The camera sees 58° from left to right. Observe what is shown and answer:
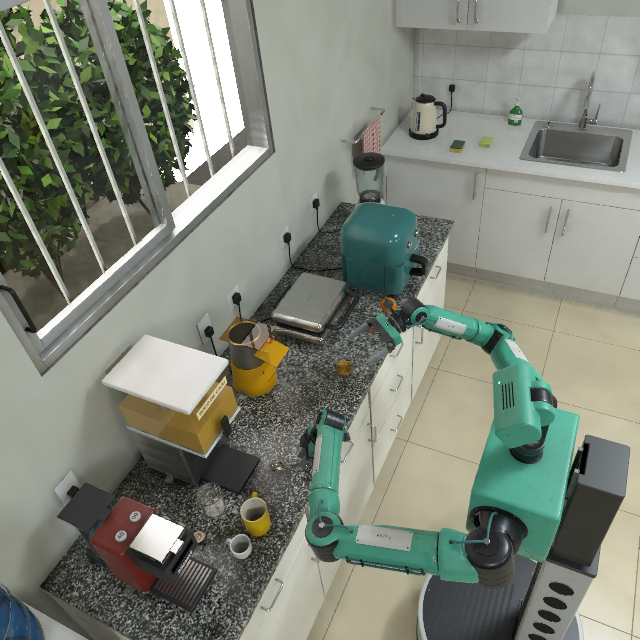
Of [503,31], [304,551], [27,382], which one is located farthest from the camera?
[503,31]

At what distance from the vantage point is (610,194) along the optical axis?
10.061 ft

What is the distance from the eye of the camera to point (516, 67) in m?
3.406

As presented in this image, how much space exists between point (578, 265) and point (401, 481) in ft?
5.527

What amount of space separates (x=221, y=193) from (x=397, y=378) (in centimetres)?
114.5

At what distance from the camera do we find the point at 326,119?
271.6 centimetres

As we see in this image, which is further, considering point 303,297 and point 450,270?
point 450,270

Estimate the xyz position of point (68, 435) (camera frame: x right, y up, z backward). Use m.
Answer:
(-0.724, -0.332, -1.670)

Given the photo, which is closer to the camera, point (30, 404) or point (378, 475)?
point (30, 404)

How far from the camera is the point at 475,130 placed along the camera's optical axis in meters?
3.511

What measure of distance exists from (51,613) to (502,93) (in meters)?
3.469

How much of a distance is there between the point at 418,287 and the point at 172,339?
1.097 m

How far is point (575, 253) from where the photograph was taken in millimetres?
3377

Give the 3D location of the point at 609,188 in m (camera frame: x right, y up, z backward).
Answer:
(1.521, 0.691, -3.048)

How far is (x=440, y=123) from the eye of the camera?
3.622 meters

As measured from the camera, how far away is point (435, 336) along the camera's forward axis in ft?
10.642

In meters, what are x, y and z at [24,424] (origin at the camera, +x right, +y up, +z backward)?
(-0.771, -0.273, -1.515)

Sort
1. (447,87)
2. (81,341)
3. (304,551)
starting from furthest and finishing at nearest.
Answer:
1. (447,87)
2. (304,551)
3. (81,341)

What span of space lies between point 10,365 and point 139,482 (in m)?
0.680

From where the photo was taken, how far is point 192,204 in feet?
6.740

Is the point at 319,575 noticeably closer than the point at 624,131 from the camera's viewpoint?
Yes

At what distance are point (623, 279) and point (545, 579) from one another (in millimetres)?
2286

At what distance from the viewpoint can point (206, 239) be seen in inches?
81.24
